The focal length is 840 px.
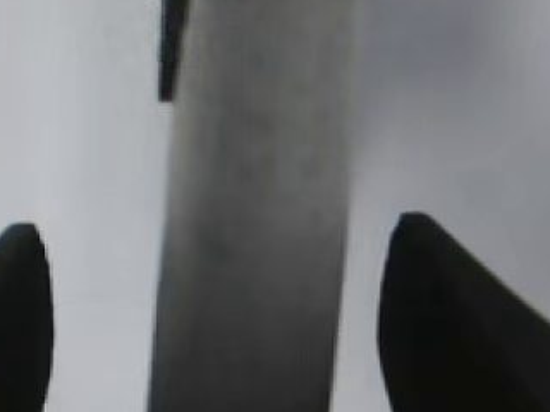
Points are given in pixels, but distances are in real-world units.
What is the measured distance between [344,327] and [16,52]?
135 mm

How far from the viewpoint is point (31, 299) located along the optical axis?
10.5 cm

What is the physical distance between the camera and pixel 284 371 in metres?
0.082

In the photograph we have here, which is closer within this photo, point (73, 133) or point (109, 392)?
point (73, 133)

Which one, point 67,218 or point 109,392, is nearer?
point 67,218

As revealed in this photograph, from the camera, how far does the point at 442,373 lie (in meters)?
0.098

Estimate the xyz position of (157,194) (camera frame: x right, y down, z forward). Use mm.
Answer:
(-34, -3, 241)

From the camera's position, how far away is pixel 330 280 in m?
0.081

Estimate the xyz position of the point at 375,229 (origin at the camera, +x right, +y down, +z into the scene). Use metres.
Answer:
(0.030, 0.007, 0.258)

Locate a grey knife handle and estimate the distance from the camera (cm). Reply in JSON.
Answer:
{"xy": [251, 160], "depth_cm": 7.2}

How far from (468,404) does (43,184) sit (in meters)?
0.169

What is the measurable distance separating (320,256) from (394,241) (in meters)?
0.036

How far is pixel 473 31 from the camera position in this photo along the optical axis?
0.225m

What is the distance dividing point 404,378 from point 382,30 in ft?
0.419

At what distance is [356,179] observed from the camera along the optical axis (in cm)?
24.7

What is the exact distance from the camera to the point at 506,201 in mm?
258

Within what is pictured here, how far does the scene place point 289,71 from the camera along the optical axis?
0.069 m

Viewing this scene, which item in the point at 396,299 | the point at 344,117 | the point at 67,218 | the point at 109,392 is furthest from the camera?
the point at 109,392
